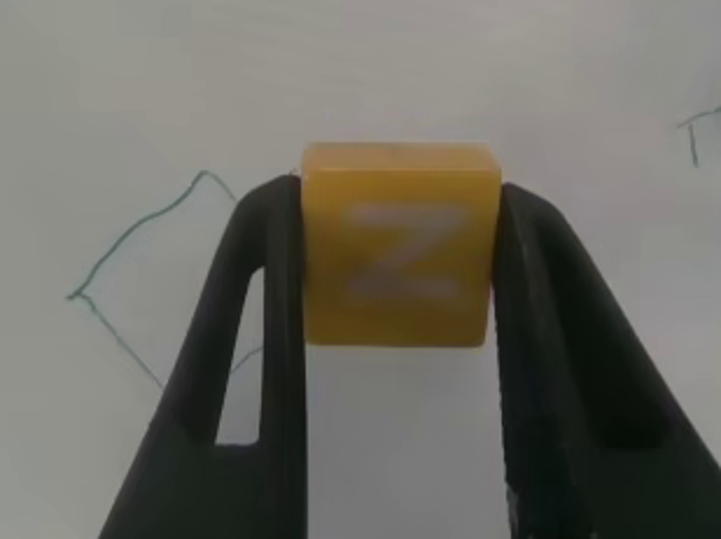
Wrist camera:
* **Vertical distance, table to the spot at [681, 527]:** 13 cm.
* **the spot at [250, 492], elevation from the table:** 12 cm.
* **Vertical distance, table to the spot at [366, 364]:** 0 cm.
